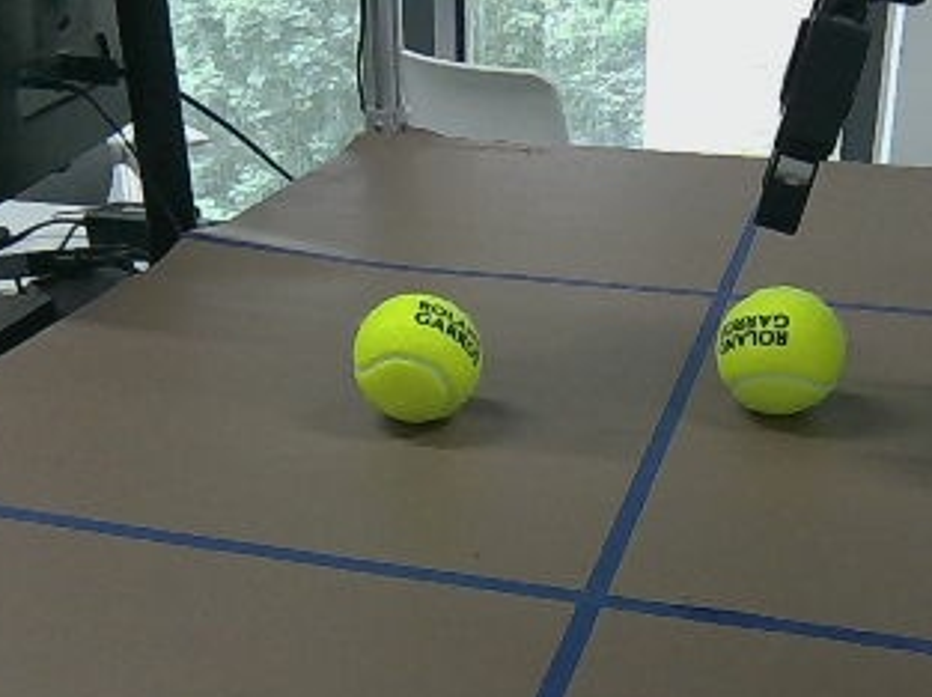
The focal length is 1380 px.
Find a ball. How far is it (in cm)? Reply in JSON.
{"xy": [781, 338], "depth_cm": 71.4}
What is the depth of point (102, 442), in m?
0.716
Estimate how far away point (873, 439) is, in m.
0.724
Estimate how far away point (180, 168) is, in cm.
112.8
